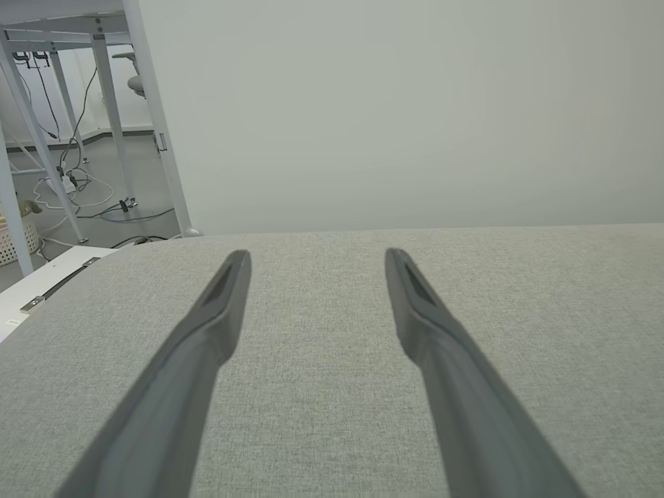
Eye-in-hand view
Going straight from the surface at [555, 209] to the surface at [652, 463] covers 59.1 cm.
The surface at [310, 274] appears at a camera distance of 37.1 cm.
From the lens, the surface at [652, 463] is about 20.5 cm away.
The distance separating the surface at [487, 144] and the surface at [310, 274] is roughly 45.8 cm.
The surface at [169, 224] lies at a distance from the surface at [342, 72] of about 107.4 cm.
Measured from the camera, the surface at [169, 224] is 135.9 cm away.
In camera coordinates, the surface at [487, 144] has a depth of 63.0 cm.
